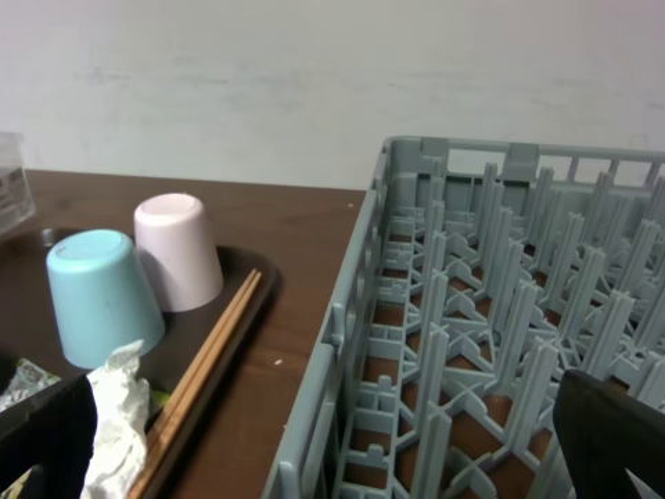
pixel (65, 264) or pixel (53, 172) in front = pixel (65, 264)
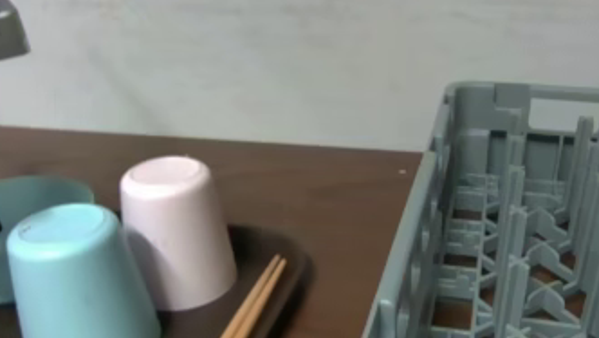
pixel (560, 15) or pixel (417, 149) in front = pixel (560, 15)
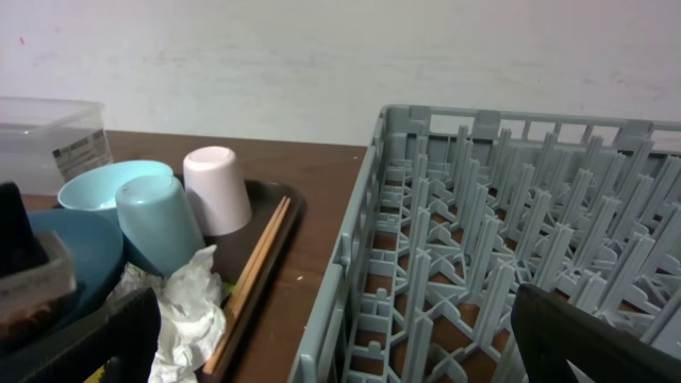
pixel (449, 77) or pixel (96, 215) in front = pixel (96, 215)
